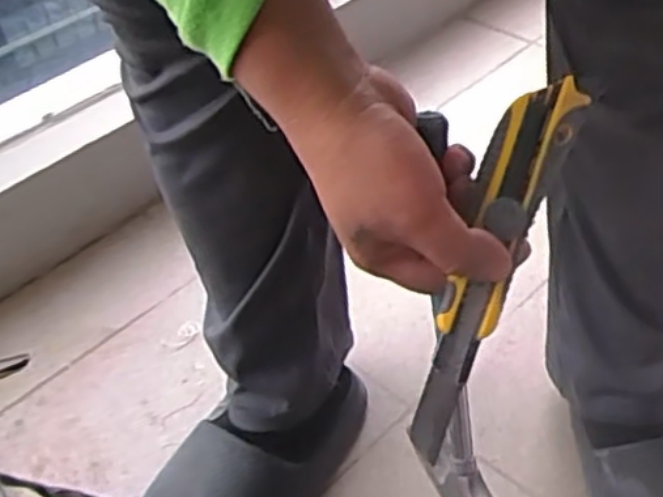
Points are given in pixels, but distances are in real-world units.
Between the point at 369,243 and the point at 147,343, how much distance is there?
52.1cm

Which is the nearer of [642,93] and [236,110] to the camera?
[642,93]

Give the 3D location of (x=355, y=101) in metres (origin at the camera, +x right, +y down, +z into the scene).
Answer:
(0.011, -0.070, 0.388)

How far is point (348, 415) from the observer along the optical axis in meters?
0.735

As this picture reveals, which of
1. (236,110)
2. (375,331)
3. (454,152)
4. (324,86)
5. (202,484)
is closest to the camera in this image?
(324,86)

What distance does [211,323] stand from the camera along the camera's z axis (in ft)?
2.170

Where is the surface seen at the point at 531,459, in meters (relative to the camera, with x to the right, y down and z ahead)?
(0.175, 0.185, 0.708)

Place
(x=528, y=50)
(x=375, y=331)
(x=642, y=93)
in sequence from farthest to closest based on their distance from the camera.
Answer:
1. (x=528, y=50)
2. (x=375, y=331)
3. (x=642, y=93)

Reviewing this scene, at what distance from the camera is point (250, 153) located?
53.6cm

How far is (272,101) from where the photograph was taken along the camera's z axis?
0.385m

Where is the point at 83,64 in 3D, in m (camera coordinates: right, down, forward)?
(-0.280, -0.208, 0.941)

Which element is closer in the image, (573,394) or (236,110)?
(236,110)

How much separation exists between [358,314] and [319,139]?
1.534ft

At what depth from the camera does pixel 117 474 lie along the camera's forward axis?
2.453 feet

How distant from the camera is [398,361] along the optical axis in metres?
0.799

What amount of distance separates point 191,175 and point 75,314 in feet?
1.288

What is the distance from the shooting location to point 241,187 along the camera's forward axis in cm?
55.4

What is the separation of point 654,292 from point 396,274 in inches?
9.92

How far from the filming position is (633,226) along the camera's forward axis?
0.559 meters

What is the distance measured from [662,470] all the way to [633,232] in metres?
0.183

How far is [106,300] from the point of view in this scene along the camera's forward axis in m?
0.902

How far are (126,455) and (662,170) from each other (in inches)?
20.71

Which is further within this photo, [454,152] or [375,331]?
[375,331]
